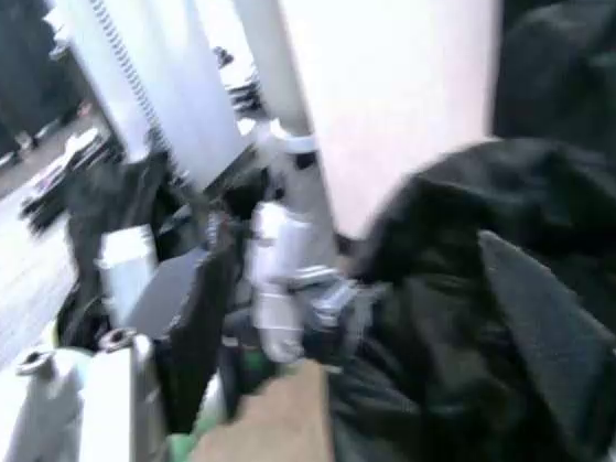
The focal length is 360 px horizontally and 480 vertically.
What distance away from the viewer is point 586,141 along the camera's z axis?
343mm

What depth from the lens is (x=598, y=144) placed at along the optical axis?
338mm

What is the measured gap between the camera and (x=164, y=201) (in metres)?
0.908

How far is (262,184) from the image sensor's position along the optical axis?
105.6 centimetres
